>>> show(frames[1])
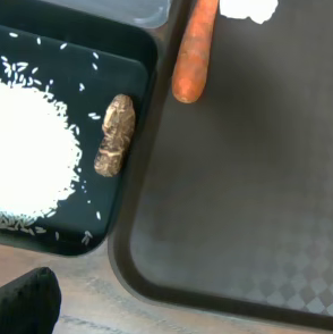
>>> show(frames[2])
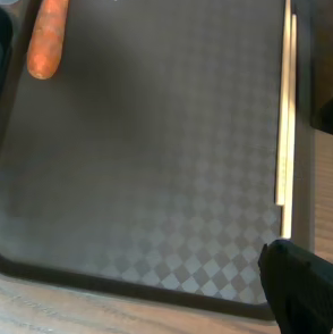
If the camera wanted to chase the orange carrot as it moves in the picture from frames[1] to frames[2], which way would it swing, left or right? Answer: Left.
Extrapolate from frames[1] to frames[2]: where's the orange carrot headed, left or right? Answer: Left.
